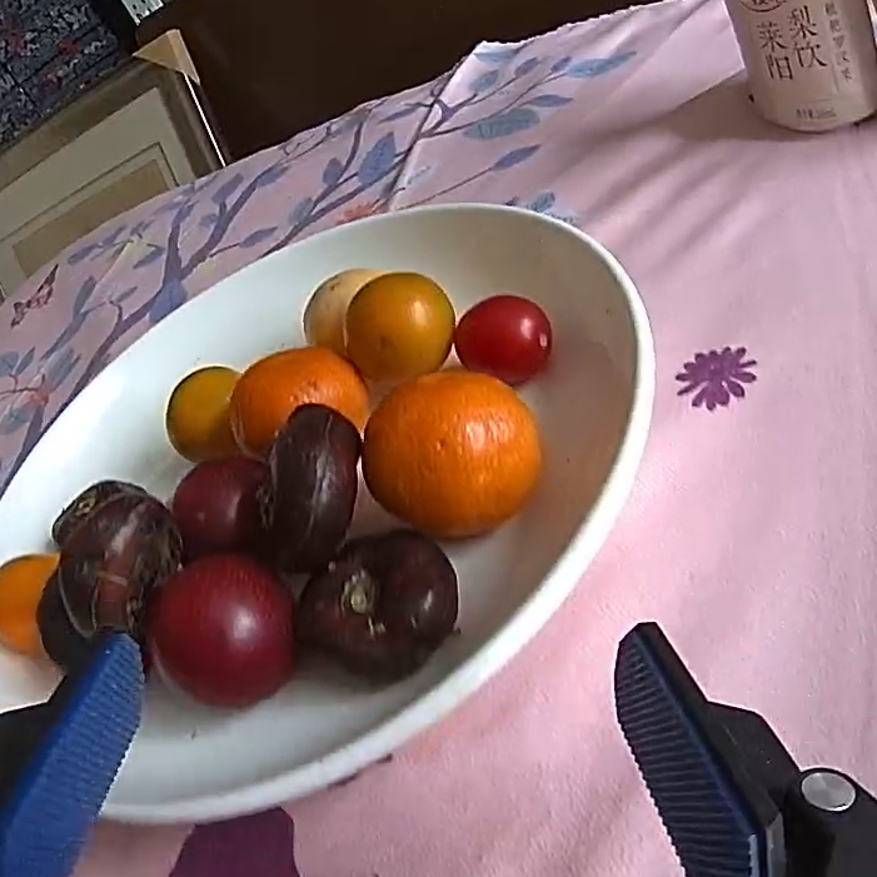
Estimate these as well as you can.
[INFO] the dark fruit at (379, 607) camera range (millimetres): 177
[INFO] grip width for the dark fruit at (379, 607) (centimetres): 4
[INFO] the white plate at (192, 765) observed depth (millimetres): 187
